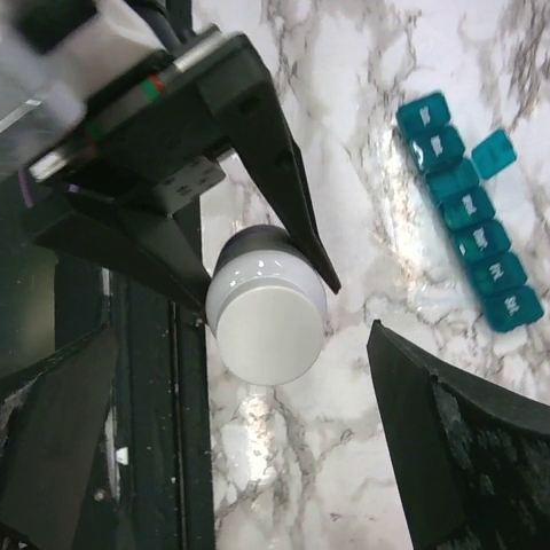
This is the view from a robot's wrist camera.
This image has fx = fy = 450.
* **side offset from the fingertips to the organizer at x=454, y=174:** 6.6 inches right
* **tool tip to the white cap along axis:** 0.5 inches
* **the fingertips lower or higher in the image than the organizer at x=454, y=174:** lower
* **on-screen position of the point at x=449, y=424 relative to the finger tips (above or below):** below
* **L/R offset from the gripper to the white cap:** 0.3 inches right
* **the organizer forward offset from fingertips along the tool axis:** 8.7 inches
